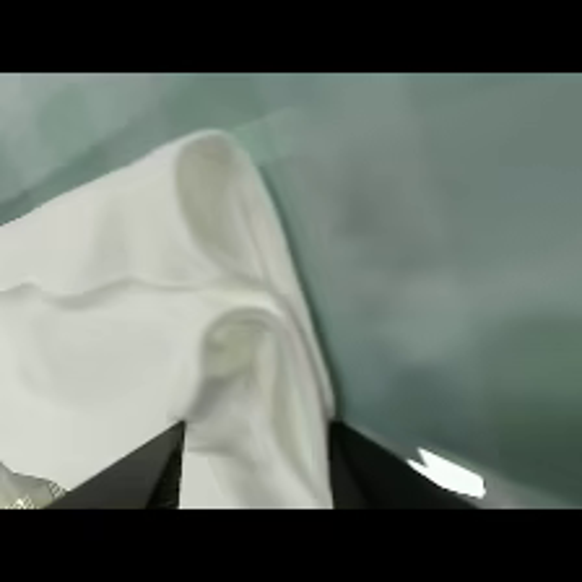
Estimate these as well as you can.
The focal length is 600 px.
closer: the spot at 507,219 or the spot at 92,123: the spot at 507,219
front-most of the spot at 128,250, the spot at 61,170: the spot at 128,250
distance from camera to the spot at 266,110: 152 mm
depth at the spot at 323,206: 152 mm
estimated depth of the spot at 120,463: 156 mm
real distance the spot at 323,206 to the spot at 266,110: 29 mm
